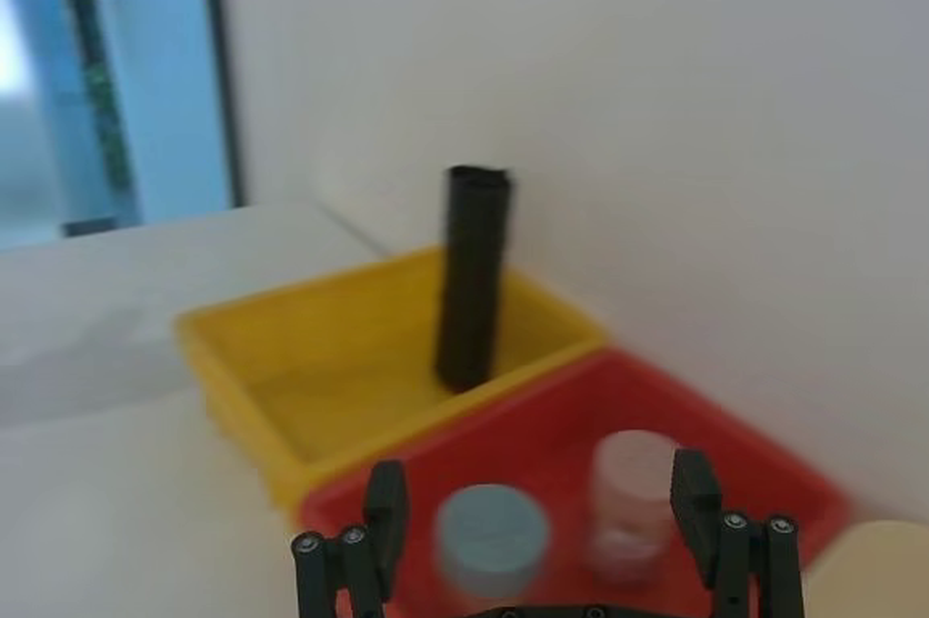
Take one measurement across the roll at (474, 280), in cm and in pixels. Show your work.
Real size ≈ 3.9 cm
Endpoints: (444, 278), (501, 282)
Apparent size = √((501 − 444)² + (282 − 278)²) = 57 px
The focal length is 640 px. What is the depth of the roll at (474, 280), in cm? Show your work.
Depth = focal length × real size ÷ apparent size = 640 × 3.9 ÷ 57 = 43.8 cm
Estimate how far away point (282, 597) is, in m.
0.34
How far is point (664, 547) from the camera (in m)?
0.34
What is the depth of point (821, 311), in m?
0.34
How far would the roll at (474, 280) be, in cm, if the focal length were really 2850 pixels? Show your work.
Depth = focal length × real size ÷ apparent size = 2850 × 3.9 ÷ 57 = 195.0 cm
